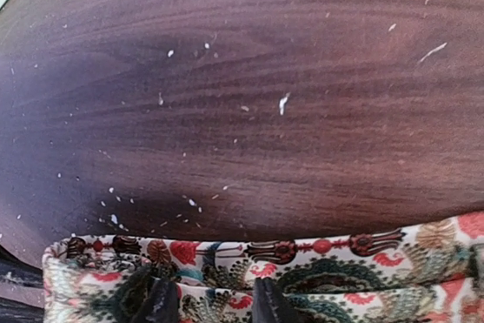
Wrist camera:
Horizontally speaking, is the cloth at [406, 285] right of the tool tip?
Yes
